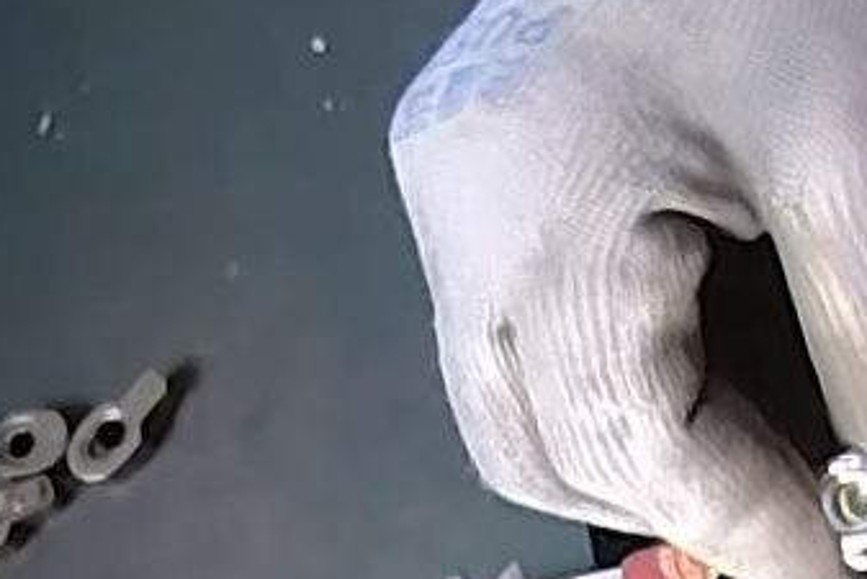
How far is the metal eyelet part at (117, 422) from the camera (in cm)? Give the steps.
Endpoints: (159, 371), (75, 483)
Actual size ≈ 3.7 cm
Size in the image = √((159 − 75)² + (483 − 371)²) = 140 px
Focal length ≈ 1470 px
Depth = focal length × actual size / size in the image = 1470 × 3.7 / 140 = 38.9 cm
